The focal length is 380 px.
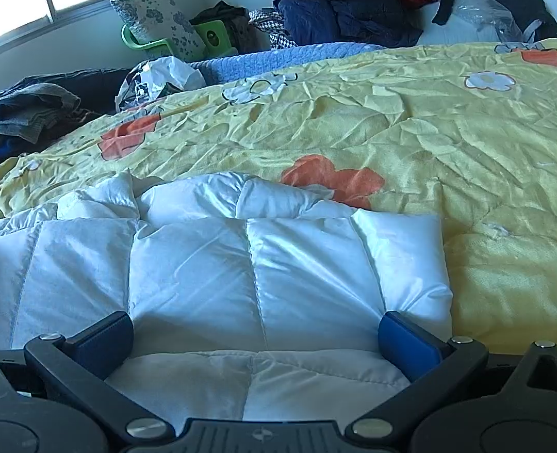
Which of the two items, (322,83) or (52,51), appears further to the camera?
(52,51)

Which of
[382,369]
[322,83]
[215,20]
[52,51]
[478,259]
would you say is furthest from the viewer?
[215,20]

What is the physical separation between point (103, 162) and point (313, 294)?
0.345 m

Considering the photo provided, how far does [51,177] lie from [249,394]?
0.428 m

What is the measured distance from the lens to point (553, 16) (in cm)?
123.1

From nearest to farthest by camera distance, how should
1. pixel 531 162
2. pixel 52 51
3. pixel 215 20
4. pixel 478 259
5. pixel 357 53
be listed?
1. pixel 478 259
2. pixel 531 162
3. pixel 357 53
4. pixel 52 51
5. pixel 215 20

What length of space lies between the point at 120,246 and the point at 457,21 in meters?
1.490

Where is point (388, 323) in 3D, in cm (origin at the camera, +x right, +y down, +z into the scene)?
(3.4, 3.0, 11.4)

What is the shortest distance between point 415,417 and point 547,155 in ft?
0.784

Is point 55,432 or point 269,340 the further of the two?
point 269,340

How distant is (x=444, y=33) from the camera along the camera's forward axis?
3.992 feet

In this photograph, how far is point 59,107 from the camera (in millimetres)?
620

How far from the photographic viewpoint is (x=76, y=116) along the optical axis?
659 mm

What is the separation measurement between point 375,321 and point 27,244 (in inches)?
6.80

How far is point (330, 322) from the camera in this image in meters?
0.137

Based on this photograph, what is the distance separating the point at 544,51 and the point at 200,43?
6.386 ft

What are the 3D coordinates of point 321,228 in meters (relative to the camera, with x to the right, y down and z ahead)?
(0.019, 0.001, 0.170)

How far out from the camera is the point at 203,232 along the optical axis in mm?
177

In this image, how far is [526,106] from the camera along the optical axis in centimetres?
28.6

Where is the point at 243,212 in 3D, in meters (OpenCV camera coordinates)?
(-0.018, -0.007, 0.196)

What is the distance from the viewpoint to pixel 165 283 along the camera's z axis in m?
0.156

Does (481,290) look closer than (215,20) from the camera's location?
Yes

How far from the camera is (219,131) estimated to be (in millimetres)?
388
